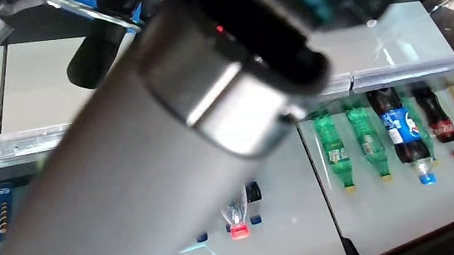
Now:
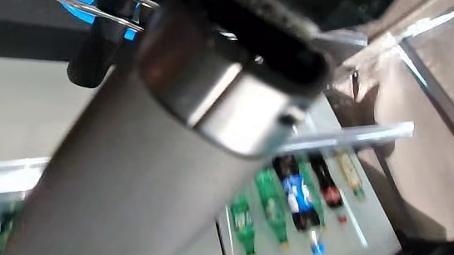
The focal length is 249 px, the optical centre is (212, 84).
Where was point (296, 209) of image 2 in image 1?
[400, 142]
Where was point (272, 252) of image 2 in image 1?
[374, 185]
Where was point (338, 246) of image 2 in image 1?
[452, 180]
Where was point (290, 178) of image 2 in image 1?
[390, 112]
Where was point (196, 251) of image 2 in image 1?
[292, 181]
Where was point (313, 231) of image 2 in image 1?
[422, 163]
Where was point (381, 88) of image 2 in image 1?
out of view
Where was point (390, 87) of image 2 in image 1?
out of view
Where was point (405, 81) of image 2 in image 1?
out of view
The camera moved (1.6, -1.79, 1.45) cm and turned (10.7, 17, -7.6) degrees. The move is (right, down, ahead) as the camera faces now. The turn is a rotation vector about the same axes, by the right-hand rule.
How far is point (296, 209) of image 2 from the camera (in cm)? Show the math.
Same point in image 1: (400, 142)
Lens distortion: small
With the camera's turn undone = (400, 142) rotated by (-10.7, -17, 7.6) degrees = (300, 199)
Shift in y = 199 - 209 = -10 px
Pixels from centre = 199 - 84 = 115 px
Depth = (focal length × move down - pixels from centre × move ahead) / shift = (249 × (-1.79) - 115 × 1.45) / (-10) = (-445.71 - 166.75) / (-10) = -612.46 / (-10) = 61.2 cm
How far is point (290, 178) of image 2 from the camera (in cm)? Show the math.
Same point in image 1: (390, 112)
Lens distortion: small
With the camera's turn undone = (390, 112) rotated by (-10.7, -17, 7.6) degrees = (293, 170)
Shift in y = 170 - 178 = -8 px, too small to triangulate
Depth by eye ≈ 63.6 cm
